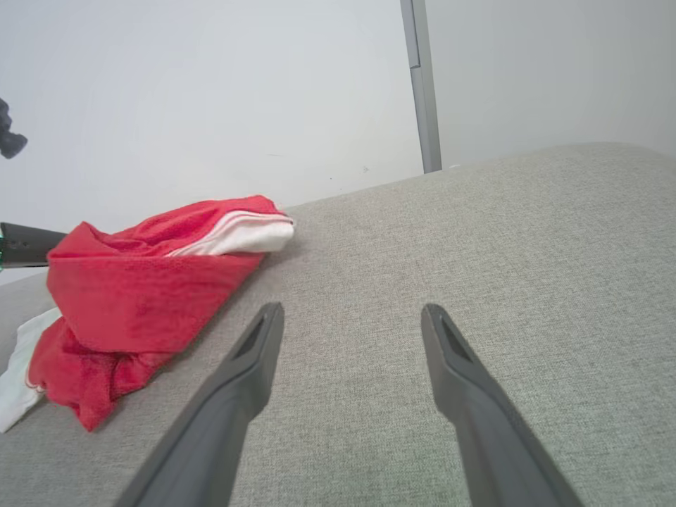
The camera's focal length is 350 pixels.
**Work out how far the spot at pixel x=581, y=271 is from the camera's viewpoint.**
roughly 21.7 cm

**Can you estimate how far the spot at pixel x=347, y=231 is from the spot at pixel x=241, y=83?**
roughly 37.0 cm

**Work out whether the spot at pixel x=564, y=246 or the spot at pixel x=664, y=25 is the more distant one.**
the spot at pixel x=664, y=25

**Estimate how far from the lens the spot at pixel x=241, y=83 is.**
roughly 54.8 cm

**depth check: the spot at pixel x=591, y=122 vs the spot at pixel x=643, y=410, which is farther**
the spot at pixel x=591, y=122

**Find the distance between the spot at pixel x=564, y=246 and the spot at pixel x=643, y=410.**
roughly 12.3 cm

